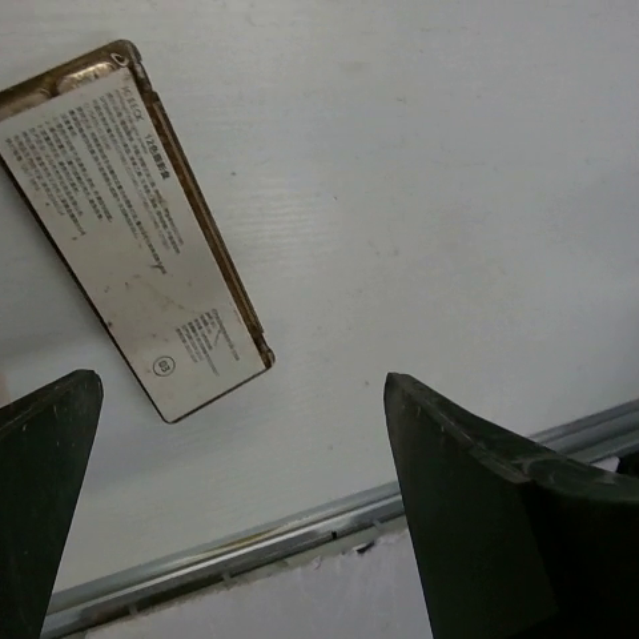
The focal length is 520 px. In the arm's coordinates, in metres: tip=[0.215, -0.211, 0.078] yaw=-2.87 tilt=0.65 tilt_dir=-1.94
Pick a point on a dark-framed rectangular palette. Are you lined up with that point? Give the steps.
Dark-framed rectangular palette: at (123, 226)
Where the gripper would land, going straight down: (185, 319)
Offset right in the image ≈ -0.020 m
Offset up in the image ≈ 0.037 m
Image right, in the arm's axes = (cos(yaw), sin(yaw)) = (cos(-2.87), sin(-2.87)) = (-0.963, -0.268)
Image up, in the arm's axes = (-sin(yaw), cos(yaw)) = (0.268, -0.963)
Move = offset right × image right + offset up × image up = -0.020 × (-0.963, -0.268) + 0.037 × (0.268, -0.963) = (0.029, -0.030) m
New position = tip + move = (0.215, -0.211) + (0.029, -0.030) = (0.244, -0.241) m
Distance to move = √(0.029² + (-0.030)²) = 0.042 m
Lined up (within 0.02 m)? 0.042 ≥ 0.02, so no
